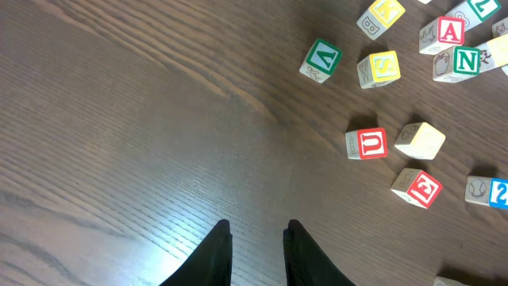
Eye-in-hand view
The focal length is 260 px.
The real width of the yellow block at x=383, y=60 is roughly 2.8 cm.
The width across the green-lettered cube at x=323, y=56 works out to 3.1 cm.
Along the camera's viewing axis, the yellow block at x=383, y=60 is 26.6 cm out.
